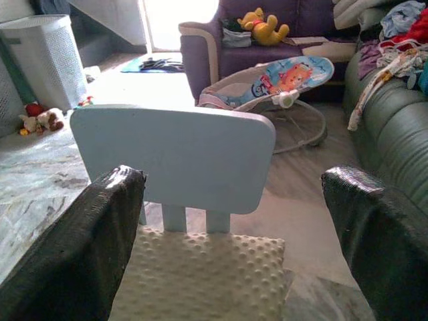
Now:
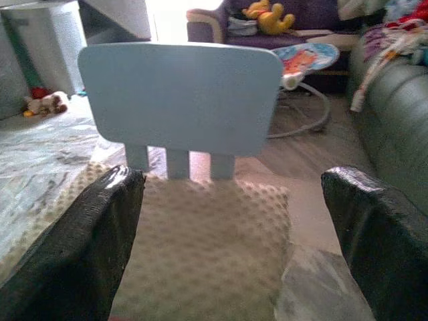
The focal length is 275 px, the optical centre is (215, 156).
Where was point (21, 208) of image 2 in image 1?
[20, 238]
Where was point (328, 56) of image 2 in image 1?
[323, 71]
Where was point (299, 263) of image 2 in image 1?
[298, 293]
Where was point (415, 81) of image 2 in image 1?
[411, 108]
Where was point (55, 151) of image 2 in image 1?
[52, 173]
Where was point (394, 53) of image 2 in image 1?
[389, 74]
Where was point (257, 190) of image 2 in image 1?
[253, 248]
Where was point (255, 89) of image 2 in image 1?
[249, 154]
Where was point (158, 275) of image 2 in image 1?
out of view
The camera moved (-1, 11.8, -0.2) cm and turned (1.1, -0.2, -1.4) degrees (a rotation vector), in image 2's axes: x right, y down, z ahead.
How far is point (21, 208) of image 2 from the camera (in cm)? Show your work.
Match in image 1: (20, 238)
Lens distortion: small
Corrected for the turn = (20, 238) rotated by (-1.1, 0.2, 1.4) degrees = (18, 239)
Parallax in y = 239 - 208 = 31 px
Pixels from centre = 239 - 156 = 83 px
Depth = (focal length · move down - pixels from centre · move ahead) / parallax = (275 · 11.8 - 83 · (-0.2)) / 31 = (3245 - (-16.6)) / 31 = 3261.6 / 31 = 105.2 cm
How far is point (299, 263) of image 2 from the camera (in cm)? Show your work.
Match in image 1: (298, 293)
Lens distortion: small
Corrected for the turn = (298, 293) rotated by (-1.1, 0.2, 1.4) degrees = (296, 302)
Parallax in y = 302 - 263 = 39 px
Pixels from centre = 302 - 156 = 146 px
Depth = (focal length · move down - pixels from centre · move ahead) / parallax = (275 · 11.8 - 146 · (-0.2)) / 39 = (3245 - (-29.2)) / 39 = 3274.2 / 39 = 84.0 cm
